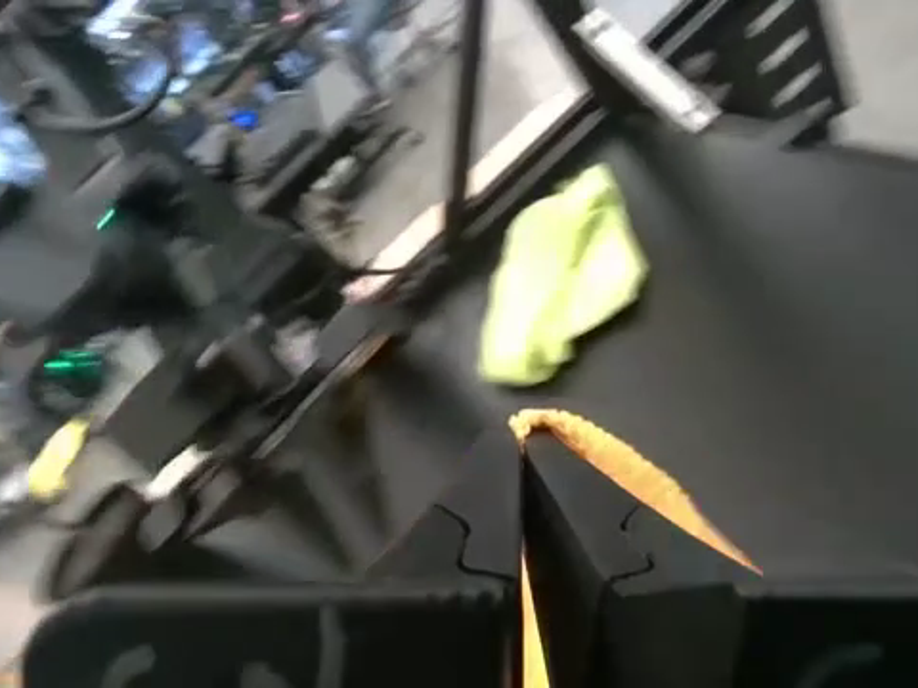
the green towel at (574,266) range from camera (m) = 0.471
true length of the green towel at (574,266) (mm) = 155
